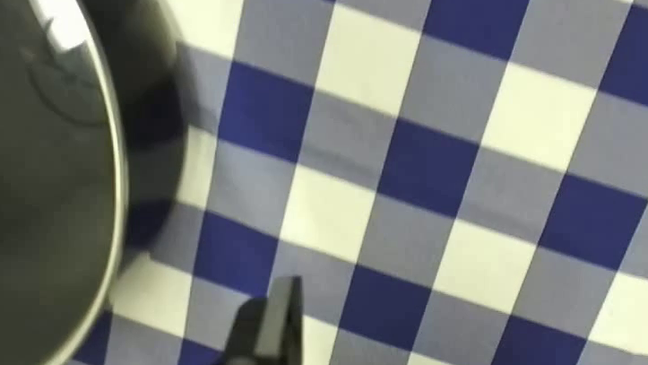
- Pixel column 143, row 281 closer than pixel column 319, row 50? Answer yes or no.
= no
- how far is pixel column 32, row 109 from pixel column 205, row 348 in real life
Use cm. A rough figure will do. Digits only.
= 16
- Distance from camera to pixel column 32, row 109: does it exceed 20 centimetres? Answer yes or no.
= yes
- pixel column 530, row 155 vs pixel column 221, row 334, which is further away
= pixel column 221, row 334
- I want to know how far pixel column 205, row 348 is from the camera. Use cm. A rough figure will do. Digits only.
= 38
